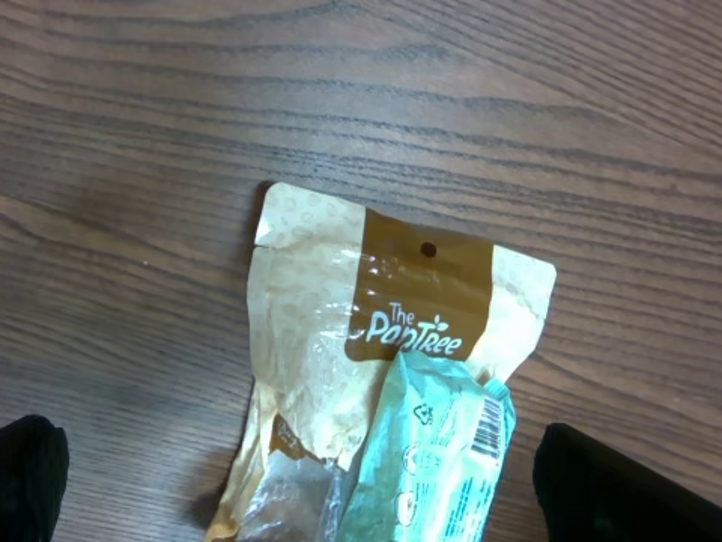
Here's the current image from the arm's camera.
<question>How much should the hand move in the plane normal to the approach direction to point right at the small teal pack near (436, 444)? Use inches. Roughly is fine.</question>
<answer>2 inches right, then 3 inches down</answer>
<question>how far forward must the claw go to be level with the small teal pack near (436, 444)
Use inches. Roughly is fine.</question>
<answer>Roughly 3 inches</answer>
